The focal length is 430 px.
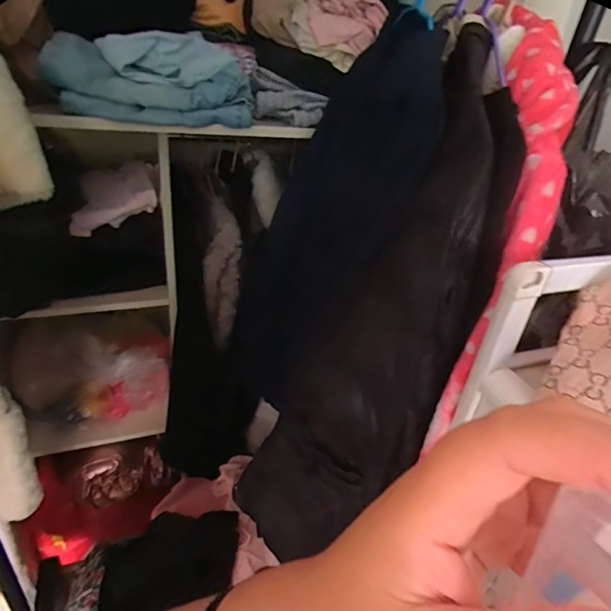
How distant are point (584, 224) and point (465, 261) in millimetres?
210

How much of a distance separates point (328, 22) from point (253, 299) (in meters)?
0.50

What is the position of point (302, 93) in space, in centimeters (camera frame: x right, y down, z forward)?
(-0.5, -35.7, 72.3)

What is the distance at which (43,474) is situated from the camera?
1037 millimetres

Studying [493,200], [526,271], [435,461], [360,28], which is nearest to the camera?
[435,461]

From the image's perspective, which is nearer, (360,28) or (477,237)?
(477,237)

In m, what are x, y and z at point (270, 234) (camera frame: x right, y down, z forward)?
(-0.060, -0.122, 0.744)

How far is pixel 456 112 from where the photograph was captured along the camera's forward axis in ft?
1.23

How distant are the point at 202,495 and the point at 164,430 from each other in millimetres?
288

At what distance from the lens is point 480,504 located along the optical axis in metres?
0.12

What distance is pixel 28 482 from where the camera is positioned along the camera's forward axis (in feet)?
1.89

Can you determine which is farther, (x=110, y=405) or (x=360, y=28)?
(x=110, y=405)

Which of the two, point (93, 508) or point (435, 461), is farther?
point (93, 508)

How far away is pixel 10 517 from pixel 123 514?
0.62 metres

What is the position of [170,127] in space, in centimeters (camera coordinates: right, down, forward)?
(-21.4, -28.3, 68.4)

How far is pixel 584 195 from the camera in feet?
1.55

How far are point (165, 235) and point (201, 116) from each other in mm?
273

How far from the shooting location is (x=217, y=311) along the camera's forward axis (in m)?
0.98

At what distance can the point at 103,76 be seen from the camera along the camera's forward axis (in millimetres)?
605

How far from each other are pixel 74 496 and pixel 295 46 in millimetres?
1132

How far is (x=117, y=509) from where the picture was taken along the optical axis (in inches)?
44.36

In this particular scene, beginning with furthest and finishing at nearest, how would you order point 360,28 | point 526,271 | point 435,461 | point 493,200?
point 360,28, point 493,200, point 526,271, point 435,461

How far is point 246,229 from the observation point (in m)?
0.91
